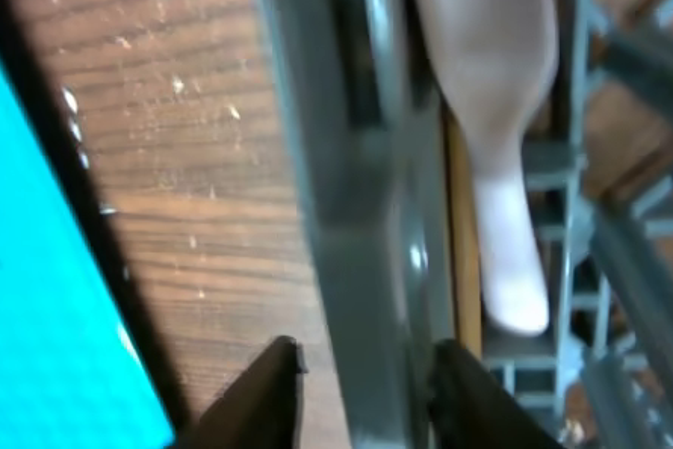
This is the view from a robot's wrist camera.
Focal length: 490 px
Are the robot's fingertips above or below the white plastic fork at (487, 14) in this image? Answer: The robot's fingertips appear below the white plastic fork at (487, 14) in the image.
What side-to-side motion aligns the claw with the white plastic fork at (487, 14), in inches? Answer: Roughly 0.9 in to the right.
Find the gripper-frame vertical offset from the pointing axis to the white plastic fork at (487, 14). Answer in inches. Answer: Shift 2.4 in up.
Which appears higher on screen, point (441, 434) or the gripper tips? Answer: In the photo, the gripper tips appear higher than point (441, 434).
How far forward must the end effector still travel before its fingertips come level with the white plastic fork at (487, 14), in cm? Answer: That'd be 2.2 cm.
